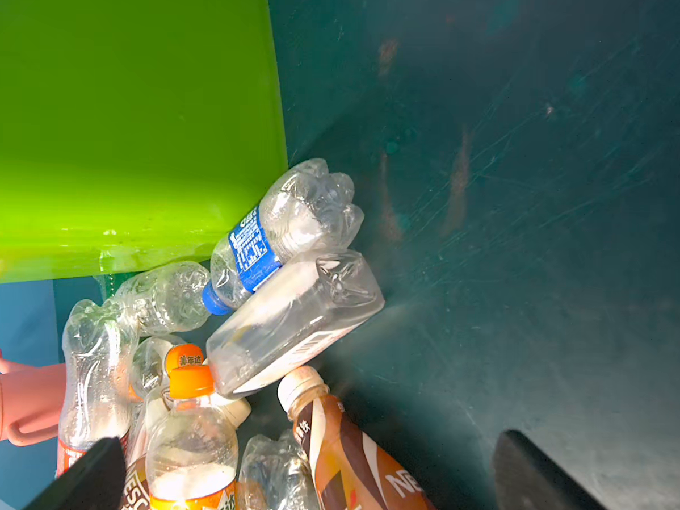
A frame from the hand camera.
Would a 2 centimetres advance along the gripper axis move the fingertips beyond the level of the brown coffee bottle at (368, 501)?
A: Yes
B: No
B
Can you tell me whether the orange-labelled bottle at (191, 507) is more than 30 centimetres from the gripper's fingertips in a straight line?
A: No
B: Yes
A
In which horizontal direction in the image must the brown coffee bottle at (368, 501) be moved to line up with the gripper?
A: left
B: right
A
